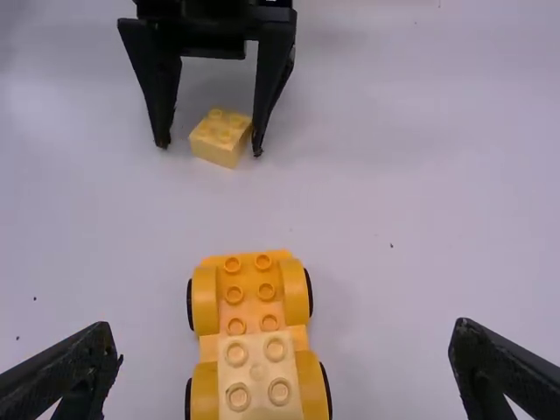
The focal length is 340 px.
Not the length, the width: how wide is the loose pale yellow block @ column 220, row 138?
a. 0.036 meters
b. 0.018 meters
a

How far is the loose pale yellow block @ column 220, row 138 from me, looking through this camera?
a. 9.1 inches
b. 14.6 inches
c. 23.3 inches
a

